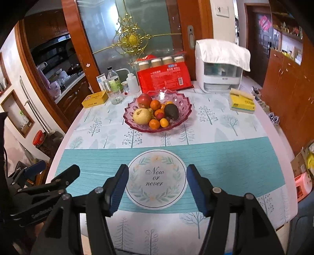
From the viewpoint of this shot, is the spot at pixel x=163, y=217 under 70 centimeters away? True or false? true
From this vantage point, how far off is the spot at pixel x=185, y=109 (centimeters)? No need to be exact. around 47 centimeters
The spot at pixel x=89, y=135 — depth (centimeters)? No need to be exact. around 53 centimeters
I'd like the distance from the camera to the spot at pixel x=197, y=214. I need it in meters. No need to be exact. around 0.26 meters
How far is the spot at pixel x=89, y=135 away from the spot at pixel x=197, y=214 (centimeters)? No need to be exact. around 56 centimeters
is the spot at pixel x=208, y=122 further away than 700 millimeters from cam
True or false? false
